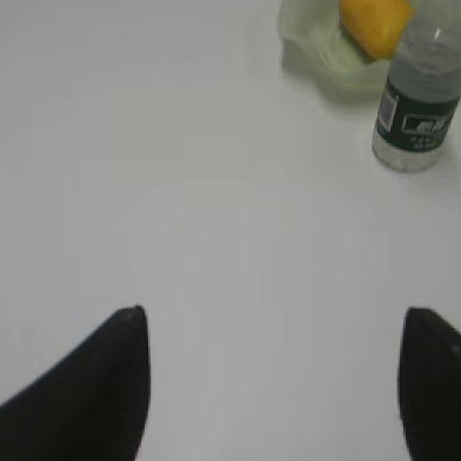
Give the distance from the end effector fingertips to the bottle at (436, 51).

I'd put it at 341 mm.

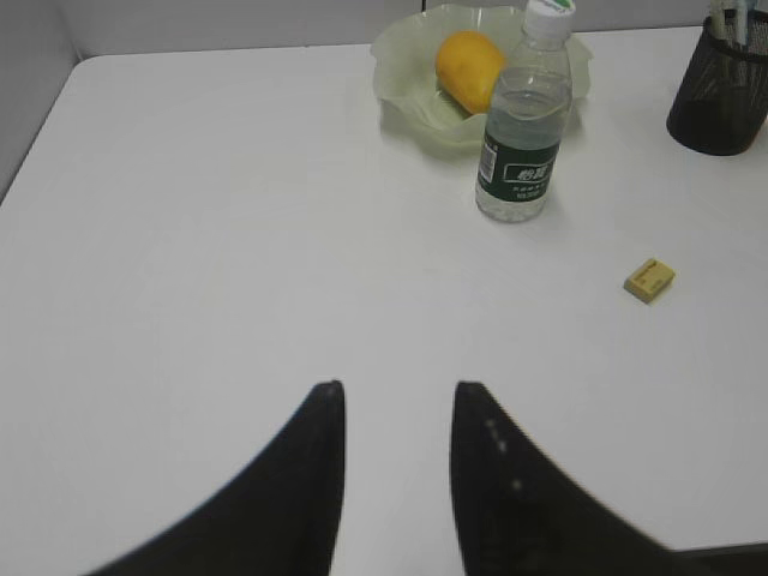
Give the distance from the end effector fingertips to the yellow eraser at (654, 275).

I'd put it at 375 mm.

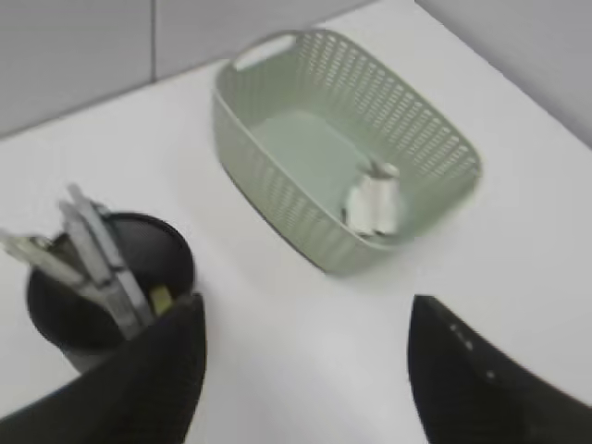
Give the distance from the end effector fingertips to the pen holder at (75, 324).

I'd put it at 191 mm.

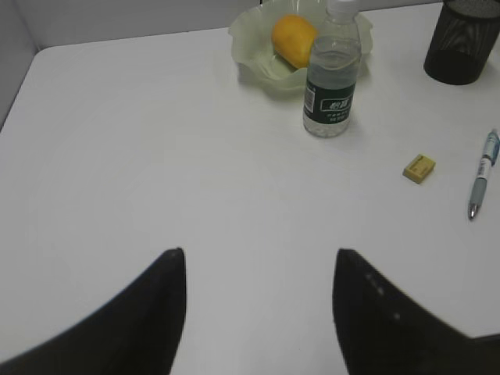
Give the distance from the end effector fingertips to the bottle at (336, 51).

I'd put it at 348 mm.

